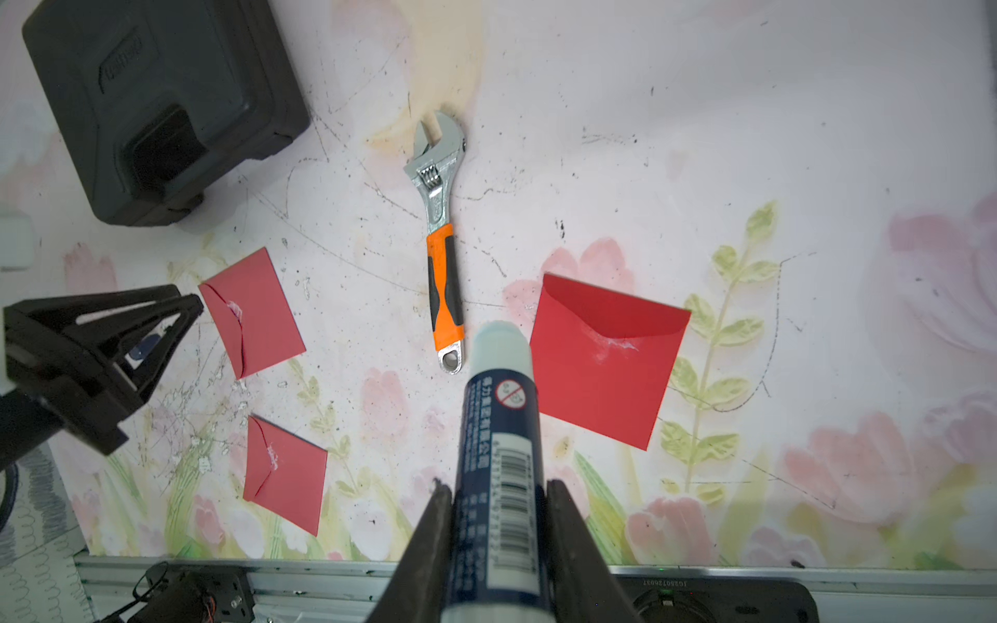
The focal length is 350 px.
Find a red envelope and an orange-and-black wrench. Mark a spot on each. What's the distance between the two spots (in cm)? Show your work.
Red envelope: pixel (607, 338), depth ~ 27.4 cm
Orange-and-black wrench: pixel (431, 170), depth ~ 28.3 cm
Gap across the image ~ 18.9 cm
Depth gap = 28.3 - 27.4 = 0.9 cm
Straight-line distance = sqrt(gap across the image**2 + depth gap**2) = sqrt(18.9**2 + 0.9**2) = 18.9 cm
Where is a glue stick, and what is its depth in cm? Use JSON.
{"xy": [496, 578], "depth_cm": 6.5}
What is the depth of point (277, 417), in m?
0.395
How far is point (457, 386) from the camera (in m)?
0.320
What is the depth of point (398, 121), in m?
0.297
